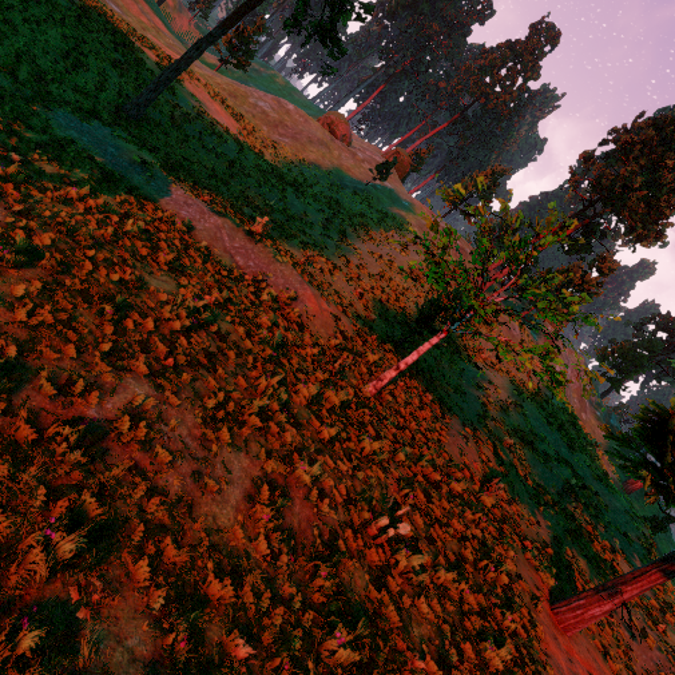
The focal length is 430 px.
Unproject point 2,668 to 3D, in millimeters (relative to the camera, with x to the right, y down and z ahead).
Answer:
(-2910, 2847, 3861)

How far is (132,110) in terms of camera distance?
19.4 m

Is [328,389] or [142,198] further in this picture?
[142,198]

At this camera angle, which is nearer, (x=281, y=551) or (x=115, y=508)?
(x=115, y=508)

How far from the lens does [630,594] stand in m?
10.7

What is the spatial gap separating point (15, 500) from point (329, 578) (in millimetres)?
4319

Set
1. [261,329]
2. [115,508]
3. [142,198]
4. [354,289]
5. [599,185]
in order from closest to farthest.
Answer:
[115,508] < [261,329] < [142,198] < [354,289] < [599,185]

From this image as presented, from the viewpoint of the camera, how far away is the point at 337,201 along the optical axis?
32.5 m

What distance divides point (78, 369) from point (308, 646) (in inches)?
194

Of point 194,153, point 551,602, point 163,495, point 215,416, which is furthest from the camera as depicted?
point 194,153

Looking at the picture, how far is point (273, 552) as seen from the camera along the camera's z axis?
641 cm

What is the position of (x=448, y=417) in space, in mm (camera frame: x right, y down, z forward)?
(4304, 3055, 17175)

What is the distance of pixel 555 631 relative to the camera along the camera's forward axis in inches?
417

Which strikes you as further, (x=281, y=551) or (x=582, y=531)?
(x=582, y=531)

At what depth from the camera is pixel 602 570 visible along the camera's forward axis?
595 inches

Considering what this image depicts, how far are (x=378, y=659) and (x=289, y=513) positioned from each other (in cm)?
226

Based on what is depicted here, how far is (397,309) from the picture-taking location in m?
21.7

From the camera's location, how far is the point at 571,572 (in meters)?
13.6

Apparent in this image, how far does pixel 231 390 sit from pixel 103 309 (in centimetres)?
275

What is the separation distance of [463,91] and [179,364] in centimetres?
8581

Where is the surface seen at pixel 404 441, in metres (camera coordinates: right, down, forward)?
(1.85, 2.86, 12.30)

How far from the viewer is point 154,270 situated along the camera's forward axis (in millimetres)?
9742

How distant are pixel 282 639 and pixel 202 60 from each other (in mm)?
68623
